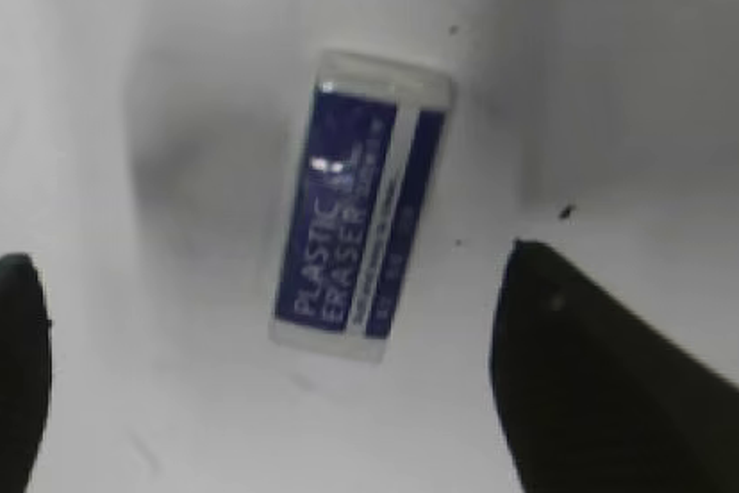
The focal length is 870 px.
Seen from the wrist camera, the blue-sleeved white rectangular eraser at x=381, y=109 sits off the gripper axis vertically, at 2.5 cm up.
As far as I can tell, the blue-sleeved white rectangular eraser at x=381, y=109 is 12.5 cm from the camera.
To center on the blue-sleeved white rectangular eraser at x=381, y=109, the arm must translate right.
